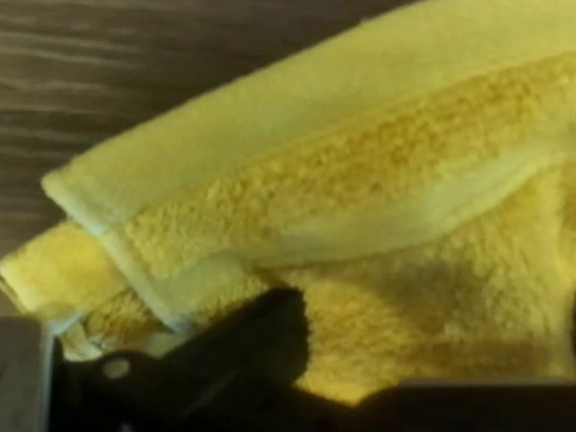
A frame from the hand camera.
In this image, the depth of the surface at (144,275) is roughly 12.8 centimetres.
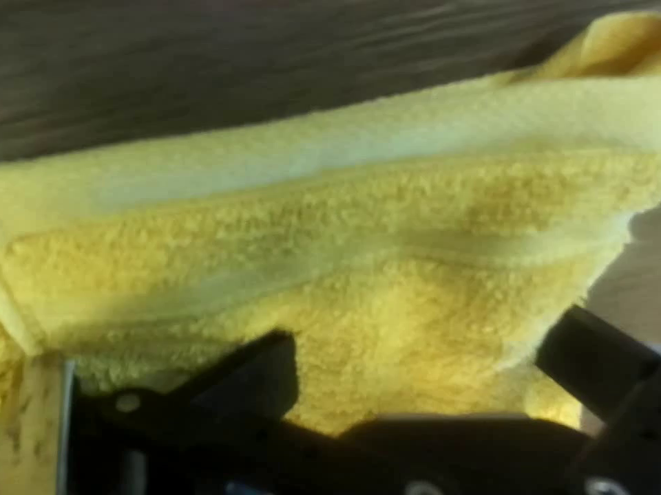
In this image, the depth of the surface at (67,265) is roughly 10.8 centimetres.
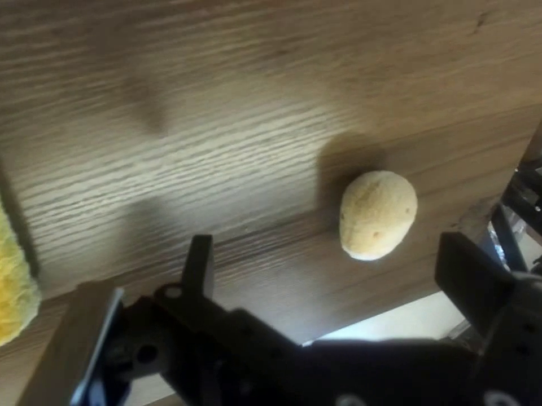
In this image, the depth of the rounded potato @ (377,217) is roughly 20.9 centimetres.
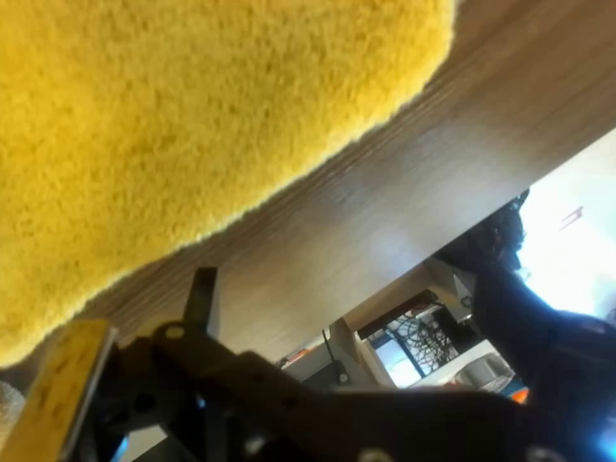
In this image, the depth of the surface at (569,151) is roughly 27.7 centimetres.
